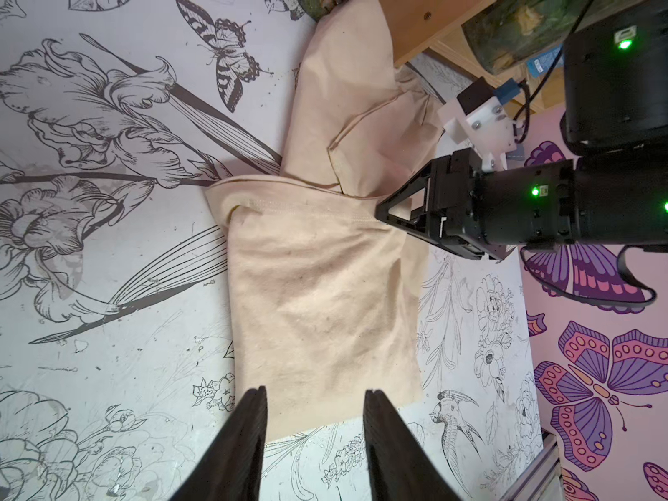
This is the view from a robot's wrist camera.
Looking at the spot at pixel (205, 233) and the spot at pixel (610, 383), what sits nearer the lens is the spot at pixel (205, 233).
Comparing the spot at pixel (621, 405) and the spot at pixel (559, 241), the smaller distance from the camera belongs to the spot at pixel (559, 241).
Going straight from the spot at pixel (421, 45) to the spot at pixel (97, 385) covers 435 mm.
From the viewpoint, the spot at pixel (421, 45) is farther than the spot at pixel (97, 385) by approximately 163 mm.
Between the spot at pixel (559, 241) and the spot at pixel (327, 459), the distance is 261 mm.
